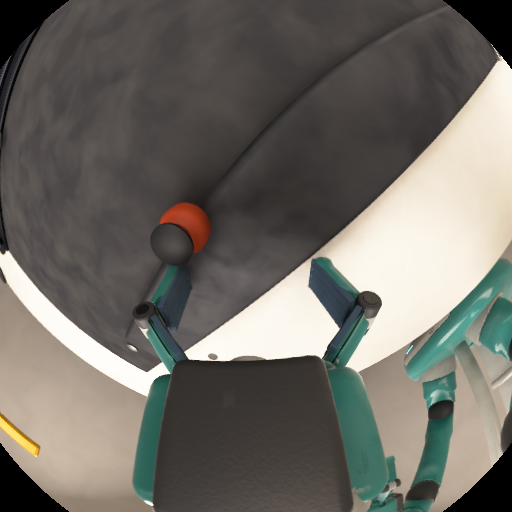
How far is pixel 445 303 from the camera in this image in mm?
182

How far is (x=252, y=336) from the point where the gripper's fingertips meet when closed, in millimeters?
114

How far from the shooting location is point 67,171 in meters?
0.103

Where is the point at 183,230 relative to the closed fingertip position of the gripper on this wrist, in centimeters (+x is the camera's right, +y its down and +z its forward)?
(-3.4, -2.4, -4.6)

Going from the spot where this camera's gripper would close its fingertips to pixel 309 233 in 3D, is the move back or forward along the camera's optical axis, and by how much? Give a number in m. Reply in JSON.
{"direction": "back", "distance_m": 0.020}

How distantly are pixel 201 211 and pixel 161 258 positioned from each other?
0.119ft

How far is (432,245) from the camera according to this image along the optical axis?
13.5cm

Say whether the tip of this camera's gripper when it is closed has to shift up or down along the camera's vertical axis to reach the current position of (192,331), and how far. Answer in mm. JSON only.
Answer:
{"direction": "down", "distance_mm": 67}

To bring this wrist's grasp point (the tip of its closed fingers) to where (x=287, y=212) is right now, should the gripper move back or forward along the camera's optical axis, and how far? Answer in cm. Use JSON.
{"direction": "back", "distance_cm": 2.7}

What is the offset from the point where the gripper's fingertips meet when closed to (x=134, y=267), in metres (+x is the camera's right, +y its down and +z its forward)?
(-0.114, -0.001, 0.021)

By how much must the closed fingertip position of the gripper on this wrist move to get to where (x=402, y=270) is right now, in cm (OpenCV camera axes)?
(15.0, 0.3, 1.7)

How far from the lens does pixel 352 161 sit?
8.9 cm

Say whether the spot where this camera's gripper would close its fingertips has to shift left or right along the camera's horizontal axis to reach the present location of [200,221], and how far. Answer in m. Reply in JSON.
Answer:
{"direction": "left", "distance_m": 0.029}

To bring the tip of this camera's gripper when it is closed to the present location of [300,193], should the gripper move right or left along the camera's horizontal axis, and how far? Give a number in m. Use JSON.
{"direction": "right", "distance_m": 0.027}

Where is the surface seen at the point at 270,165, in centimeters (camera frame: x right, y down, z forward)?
(0.8, -4.9, 9.5)

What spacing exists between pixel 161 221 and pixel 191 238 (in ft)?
0.090

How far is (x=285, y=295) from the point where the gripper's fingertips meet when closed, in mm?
55

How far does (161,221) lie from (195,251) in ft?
0.092

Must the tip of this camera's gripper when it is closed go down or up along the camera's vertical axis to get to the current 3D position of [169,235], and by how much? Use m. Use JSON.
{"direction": "up", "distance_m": 0.022}

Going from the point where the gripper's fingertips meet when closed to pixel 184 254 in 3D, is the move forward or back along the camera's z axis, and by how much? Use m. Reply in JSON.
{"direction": "back", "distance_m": 0.042}
